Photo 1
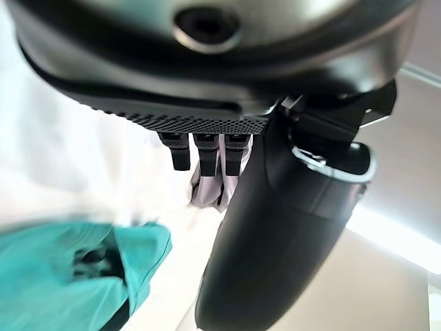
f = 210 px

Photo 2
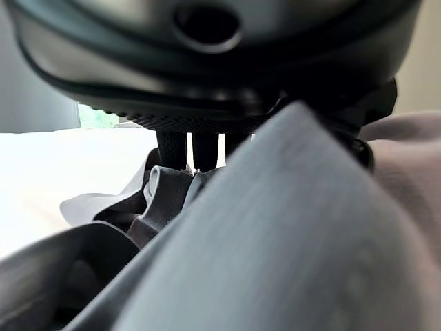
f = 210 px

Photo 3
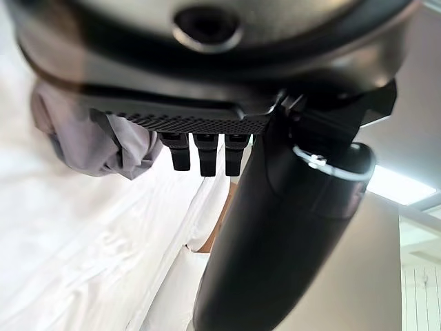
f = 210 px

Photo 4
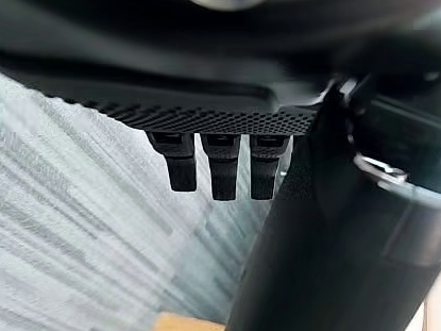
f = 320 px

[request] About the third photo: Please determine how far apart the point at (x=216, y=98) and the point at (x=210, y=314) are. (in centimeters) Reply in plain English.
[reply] As the crow flies, the point at (x=216, y=98) to the point at (x=210, y=314) is 8.4 cm.
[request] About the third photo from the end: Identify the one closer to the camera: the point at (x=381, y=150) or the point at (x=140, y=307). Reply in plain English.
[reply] For the point at (x=381, y=150) versus the point at (x=140, y=307), closer to the camera is the point at (x=140, y=307).
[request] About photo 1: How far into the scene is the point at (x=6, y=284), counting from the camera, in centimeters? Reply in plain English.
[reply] The camera sees the point at (x=6, y=284) at a depth of 13.5 cm.
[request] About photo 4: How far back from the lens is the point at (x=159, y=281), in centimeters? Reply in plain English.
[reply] The point at (x=159, y=281) appears at a camera distance of 109.7 cm.
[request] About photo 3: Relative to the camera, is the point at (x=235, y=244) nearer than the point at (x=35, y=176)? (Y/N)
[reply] Y.
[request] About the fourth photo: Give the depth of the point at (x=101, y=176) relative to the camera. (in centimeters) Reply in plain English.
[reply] The point at (x=101, y=176) appears at a camera distance of 92.4 cm.
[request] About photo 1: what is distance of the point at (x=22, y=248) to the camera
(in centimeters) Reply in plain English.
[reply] The point at (x=22, y=248) is at a depth of 13.6 cm.
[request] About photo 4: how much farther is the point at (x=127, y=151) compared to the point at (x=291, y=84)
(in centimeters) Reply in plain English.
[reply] The point at (x=127, y=151) is more remote from the camera than the point at (x=291, y=84) by 93.4 cm.
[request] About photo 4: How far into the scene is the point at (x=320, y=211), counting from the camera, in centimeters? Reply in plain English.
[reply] The estimated depth of the point at (x=320, y=211) from the camera is 6.4 cm.
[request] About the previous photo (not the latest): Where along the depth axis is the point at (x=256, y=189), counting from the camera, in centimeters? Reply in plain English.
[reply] The point at (x=256, y=189) lies at roughly 7.4 cm from the camera.
